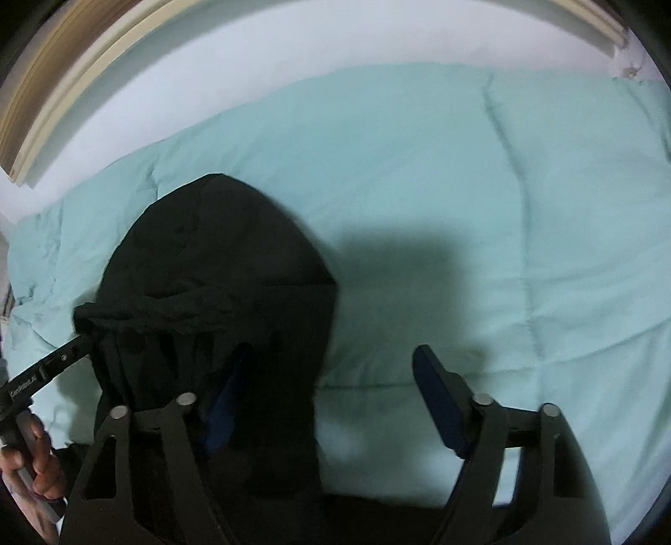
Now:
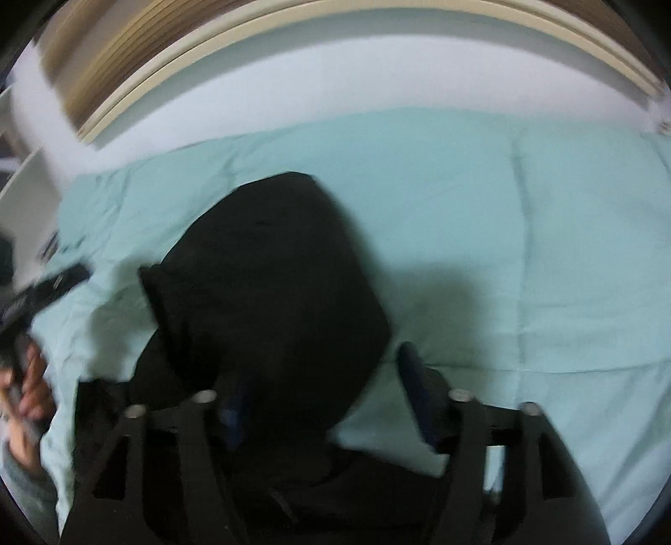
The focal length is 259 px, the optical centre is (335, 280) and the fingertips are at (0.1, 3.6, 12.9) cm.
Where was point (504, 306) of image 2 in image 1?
[507, 286]
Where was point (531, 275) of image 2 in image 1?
[534, 246]
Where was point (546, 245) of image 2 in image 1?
[546, 208]
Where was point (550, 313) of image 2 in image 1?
[563, 286]
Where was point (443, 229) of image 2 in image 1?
[417, 203]
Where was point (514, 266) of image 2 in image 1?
[513, 238]
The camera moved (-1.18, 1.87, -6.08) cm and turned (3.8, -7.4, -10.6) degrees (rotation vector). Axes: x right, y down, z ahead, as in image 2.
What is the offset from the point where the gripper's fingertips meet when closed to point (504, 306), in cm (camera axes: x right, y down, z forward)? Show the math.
Match in image 1: (507, 286)
Lens distortion: large, but it has little effect on this depth
Corrected for the turn = (507, 286) rotated by (-3.8, 7.4, 10.6) degrees = (555, 343)
Disparity in x = 555 - 504 = 51 px
Pixels from centre = 555 - 335 = 220 px
Depth = (focal length · move right - pixels from centre · move ahead) / disparity = (259 · (-1.18) - 220 · (-6.08)) / 51 = (-305.62 - (-1337.6)) / 51 = 1031.98 / 51 = 20.2 cm
Right of the camera ≈ 15.7 cm
Down from the camera ≈ 2.4 cm
From the fingertips = (right, down, depth) - fingertips = (15.7, 2.4, 20.2) - (0.1, 3.6, 12.9) = (15.6, -1.2, 7.3) cm
Would the fingertips close on that exact spot? no
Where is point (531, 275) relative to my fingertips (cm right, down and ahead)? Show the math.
Match in image 1: (534, 246)
Lens distortion: large, but it has little effect on this depth
Corrected for the turn = (534, 246) rotated by (-3.8, 7.4, 10.6) degrees = (595, 305)
Disparity in x = 595 - 531 = 64 px
Pixels from centre = 595 - 335 = 260 px
Depth = (focal length · move right - pixels from centre · move ahead) / disparity = (259 · (-1.18) - 260 · (-6.08)) / 64 = (-305.62 - (-1580.8)) / 64 = 1275.18 / 64 = 19.9 cm
Right of the camera ≈ 19.2 cm
Down from the camera ≈ -0.5 cm
From the fingertips = (right, down, depth) - fingertips = (19.2, -0.5, 19.9) - (0.1, 3.6, 12.9) = (19.1, -4.1, 7.0) cm
Would the fingertips close on that exact spot? no
